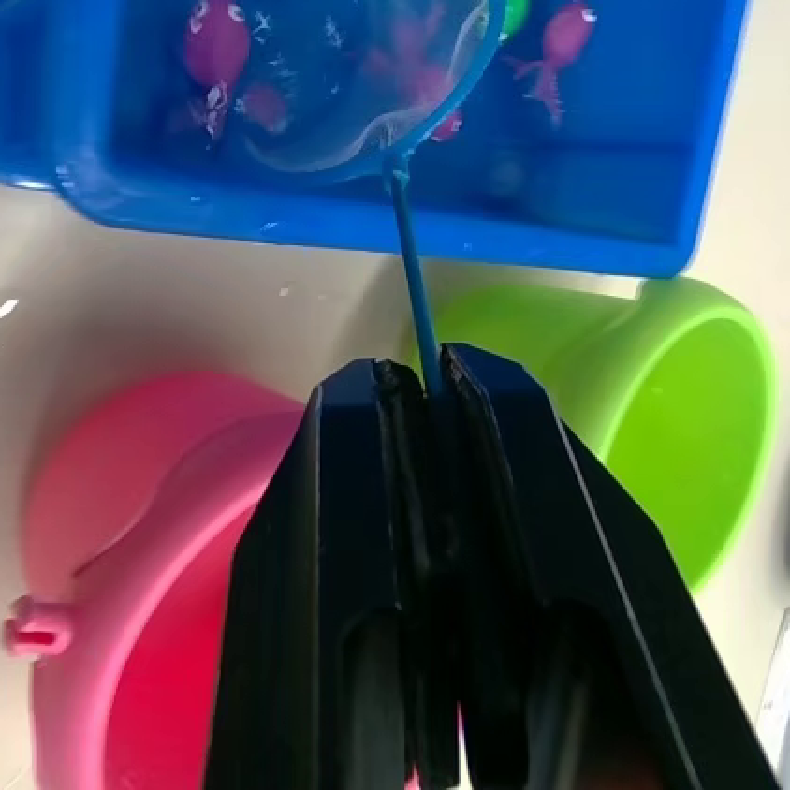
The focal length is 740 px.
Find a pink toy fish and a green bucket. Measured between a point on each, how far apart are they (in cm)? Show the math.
Pink toy fish: at (216, 32), depth ~ 17.7 cm
Green bucket: at (622, 369), depth ~ 20.4 cm
Offset in the image plane ~ 13.6 cm
Depth offset = 20.4 - 17.7 = 2.7 cm
Total distance = sqrt(offset in the image plane**2 + depth offset**2) = sqrt(13.6**2 + 2.7**2) = 13.9 cm
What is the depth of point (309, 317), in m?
0.241
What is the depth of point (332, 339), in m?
0.247
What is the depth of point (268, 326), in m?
0.232
